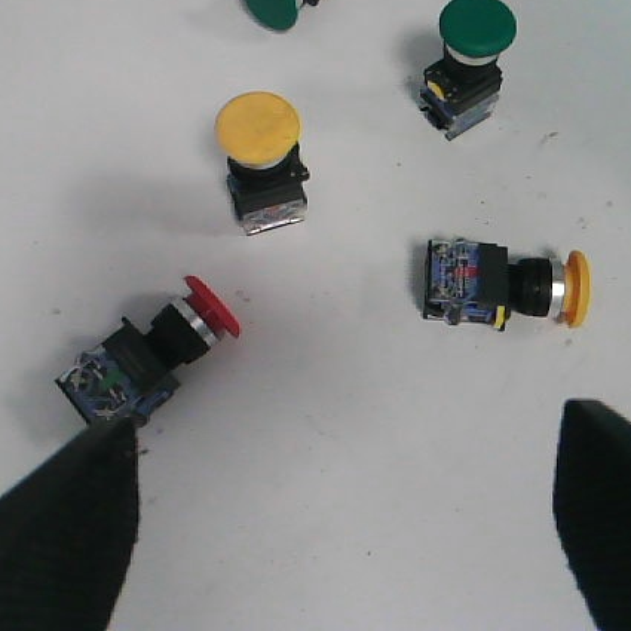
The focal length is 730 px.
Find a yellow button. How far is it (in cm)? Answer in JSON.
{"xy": [257, 126], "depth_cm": 32.1}
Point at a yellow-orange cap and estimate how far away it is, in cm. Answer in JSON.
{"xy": [578, 296], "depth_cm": 34.2}
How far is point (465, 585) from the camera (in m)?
0.317
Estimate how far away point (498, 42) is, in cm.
35.1
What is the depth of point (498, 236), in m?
0.388
